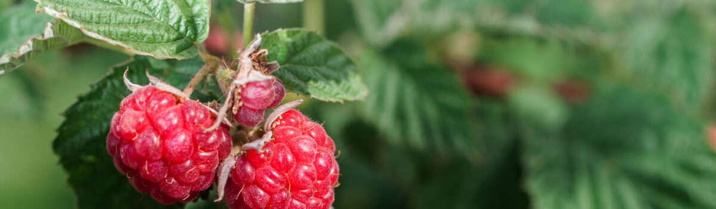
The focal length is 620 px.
Need depth of the point at (307,157) from the camera.
4.3 in
What's the depth to the red raspberry at (165,145)?
4.0 in
Tell me the distance from the viewpoint to the point at (304,150).
4.3 in
How far from the camera would you say the point at (242,88) is?
4.0 in
Camera-to-point at (201,9) range?
4.6 in
Distance, the point at (307,157) to the red raspberry at (165,145)?
0.9 in
I'd like to know the distance between the point at (242,88) and the point at (201,9).
0.9 in
